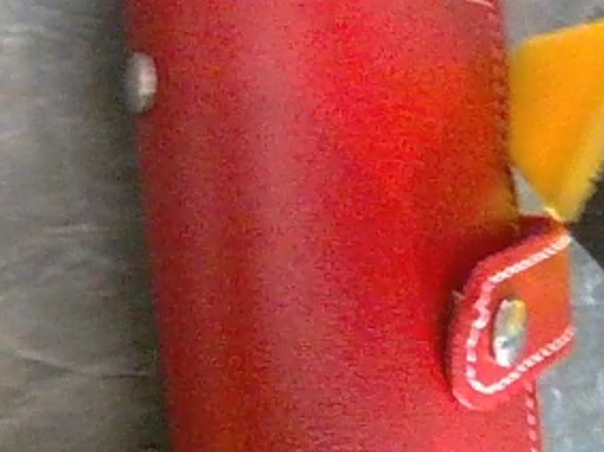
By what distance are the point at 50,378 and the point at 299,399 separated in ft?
0.093

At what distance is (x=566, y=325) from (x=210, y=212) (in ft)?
0.244

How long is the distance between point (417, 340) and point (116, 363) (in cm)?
3.8

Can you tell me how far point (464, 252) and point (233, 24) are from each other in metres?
0.048

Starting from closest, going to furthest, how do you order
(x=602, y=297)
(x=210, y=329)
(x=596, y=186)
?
1. (x=210, y=329)
2. (x=596, y=186)
3. (x=602, y=297)

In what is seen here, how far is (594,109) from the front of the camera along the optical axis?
12.5cm

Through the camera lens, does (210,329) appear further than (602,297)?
No

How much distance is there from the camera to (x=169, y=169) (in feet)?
0.300

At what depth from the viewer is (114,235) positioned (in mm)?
102

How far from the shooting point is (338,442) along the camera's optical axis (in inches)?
3.87

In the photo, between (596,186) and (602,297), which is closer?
(596,186)

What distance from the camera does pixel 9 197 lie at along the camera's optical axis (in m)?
0.093

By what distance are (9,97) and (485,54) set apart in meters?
0.068

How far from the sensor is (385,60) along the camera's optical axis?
0.104 m

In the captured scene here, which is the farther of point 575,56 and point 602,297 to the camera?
point 602,297

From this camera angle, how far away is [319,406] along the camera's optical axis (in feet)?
0.316

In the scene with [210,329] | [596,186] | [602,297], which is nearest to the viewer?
[210,329]

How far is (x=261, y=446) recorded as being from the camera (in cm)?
9.2

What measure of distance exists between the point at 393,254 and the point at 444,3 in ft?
0.122

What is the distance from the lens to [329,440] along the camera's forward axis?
3.83 inches

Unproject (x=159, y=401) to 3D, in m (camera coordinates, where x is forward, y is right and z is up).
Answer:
(0.105, -0.018, -0.022)

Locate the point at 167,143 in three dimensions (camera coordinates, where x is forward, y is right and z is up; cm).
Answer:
(9.1, -1.4, 0.9)

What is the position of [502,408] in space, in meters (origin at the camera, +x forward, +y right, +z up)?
(0.126, 0.030, -0.028)
